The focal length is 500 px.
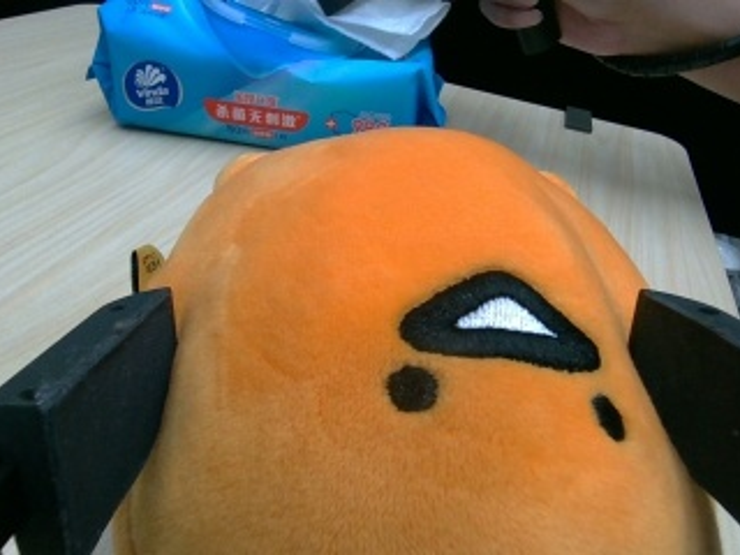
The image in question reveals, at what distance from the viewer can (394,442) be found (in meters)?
0.07

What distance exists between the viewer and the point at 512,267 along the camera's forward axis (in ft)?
0.27

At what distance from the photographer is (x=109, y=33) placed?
27.4 centimetres

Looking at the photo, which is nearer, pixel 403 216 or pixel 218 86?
pixel 403 216

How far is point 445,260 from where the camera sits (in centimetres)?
8.2

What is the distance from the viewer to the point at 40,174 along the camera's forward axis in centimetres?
26.0

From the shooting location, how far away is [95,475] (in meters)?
0.06

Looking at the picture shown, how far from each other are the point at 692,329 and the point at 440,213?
0.04 m

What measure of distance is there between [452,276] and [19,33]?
1.687 feet

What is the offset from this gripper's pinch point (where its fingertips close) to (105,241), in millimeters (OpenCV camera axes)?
(-127, -24, 110)

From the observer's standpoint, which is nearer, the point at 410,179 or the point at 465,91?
the point at 410,179

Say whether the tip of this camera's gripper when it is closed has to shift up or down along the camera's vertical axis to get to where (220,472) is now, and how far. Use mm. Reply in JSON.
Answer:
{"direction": "down", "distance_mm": 20}

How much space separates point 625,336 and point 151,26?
0.954 feet

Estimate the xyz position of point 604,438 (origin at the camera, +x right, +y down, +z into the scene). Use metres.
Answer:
(0.033, 0.023, 0.071)

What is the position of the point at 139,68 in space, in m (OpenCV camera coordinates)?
(-0.131, -0.119, 0.280)

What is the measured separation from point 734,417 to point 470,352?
3.7cm

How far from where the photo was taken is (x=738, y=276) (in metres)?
1.45

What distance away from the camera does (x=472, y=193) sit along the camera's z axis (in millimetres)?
90

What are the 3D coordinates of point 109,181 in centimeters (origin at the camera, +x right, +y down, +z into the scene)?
(-13.9, -5.1, 26.3)

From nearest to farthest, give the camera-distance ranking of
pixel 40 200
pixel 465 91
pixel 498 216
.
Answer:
pixel 498 216, pixel 40 200, pixel 465 91

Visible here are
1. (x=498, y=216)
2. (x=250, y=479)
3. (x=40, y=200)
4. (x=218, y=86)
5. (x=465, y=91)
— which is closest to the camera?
(x=250, y=479)

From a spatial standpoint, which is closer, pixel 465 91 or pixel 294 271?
pixel 294 271

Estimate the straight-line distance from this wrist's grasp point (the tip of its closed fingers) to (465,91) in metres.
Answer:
0.37

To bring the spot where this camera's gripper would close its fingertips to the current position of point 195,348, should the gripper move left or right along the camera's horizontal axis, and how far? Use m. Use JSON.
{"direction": "left", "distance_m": 0.035}

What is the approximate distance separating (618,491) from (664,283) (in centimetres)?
22.2

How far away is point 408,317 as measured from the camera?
7.7 centimetres

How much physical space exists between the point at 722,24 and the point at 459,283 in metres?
0.30
